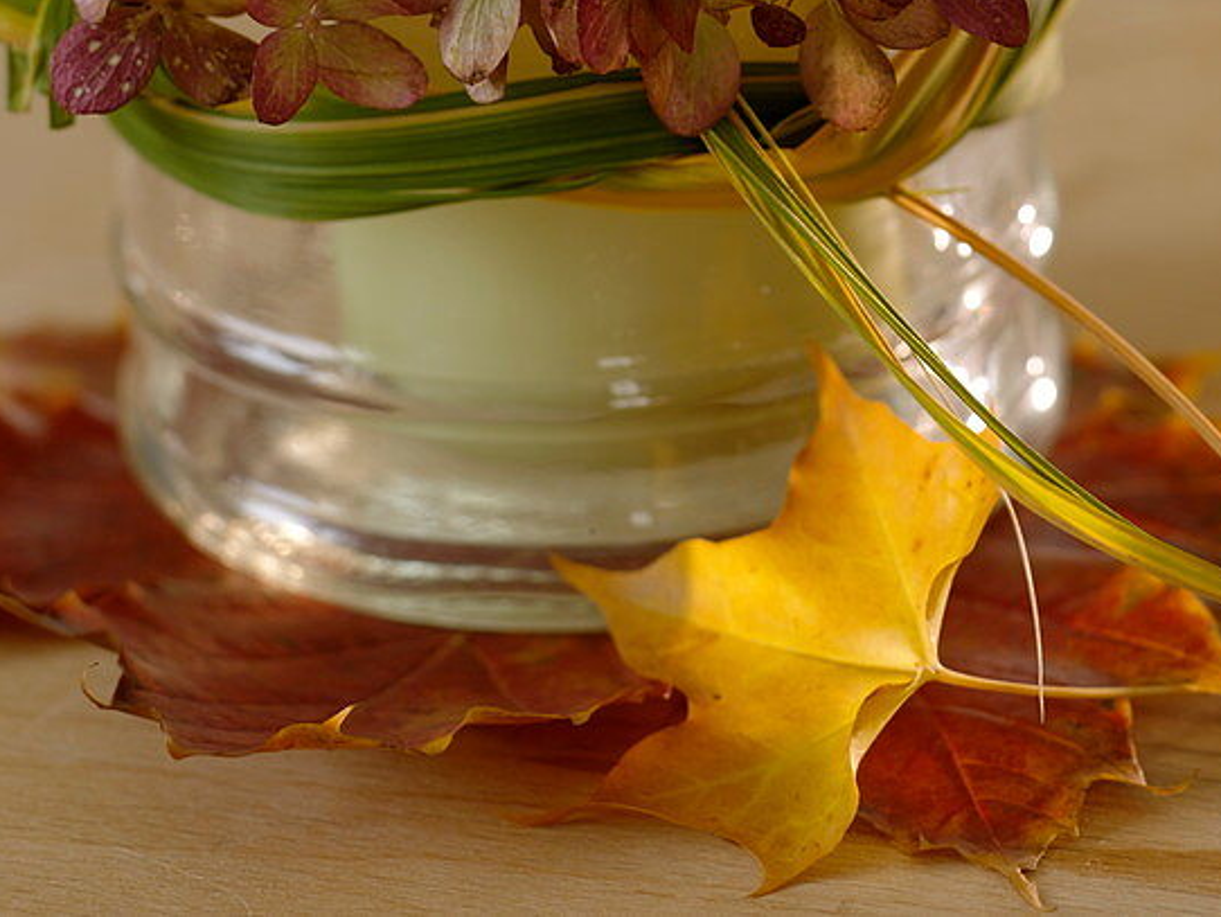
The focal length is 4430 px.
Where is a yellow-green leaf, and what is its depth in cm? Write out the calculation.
Position in the image: (794, 634)
Endpoints: (681, 821), (913, 429)
Size in the image = sqrt((913 - 681)^2 + (821 - 429)^2) = 456 px
Physical size ≈ 4.5 cm
Distance = focal length * physical size / size in the image = 4430 * 4.5 / 456 = 43.7 cm
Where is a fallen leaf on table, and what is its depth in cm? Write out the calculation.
Position in the image: (334, 672)
Endpoints: (50, 618), (665, 697)
Size in the image = sqrt((665 - 50)^2 + (697 - 618)^2) = 620 px
Physical size ≈ 6.4 cm
Distance = focal length * physical size / size in the image = 4430 * 6.4 / 620 = 45.7 cm
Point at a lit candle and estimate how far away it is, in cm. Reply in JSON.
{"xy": [577, 262], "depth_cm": 44.8}
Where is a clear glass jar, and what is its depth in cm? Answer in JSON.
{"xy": [575, 305], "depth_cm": 45.0}
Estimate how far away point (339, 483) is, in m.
0.47
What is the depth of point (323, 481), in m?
0.47
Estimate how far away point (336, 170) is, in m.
0.44
